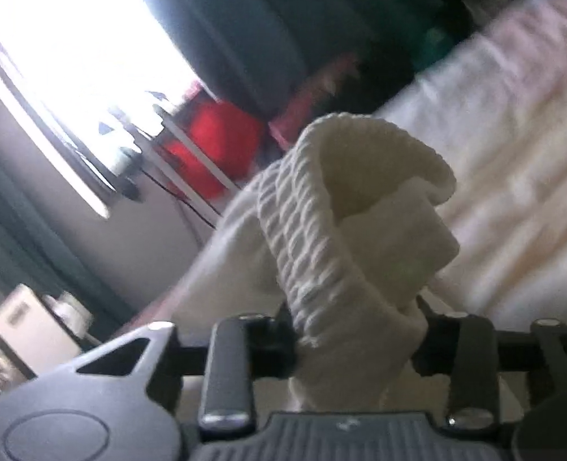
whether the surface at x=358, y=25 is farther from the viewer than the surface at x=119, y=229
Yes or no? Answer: No.
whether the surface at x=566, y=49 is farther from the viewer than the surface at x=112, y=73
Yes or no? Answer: No.
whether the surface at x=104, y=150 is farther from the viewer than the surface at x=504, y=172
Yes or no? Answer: Yes.
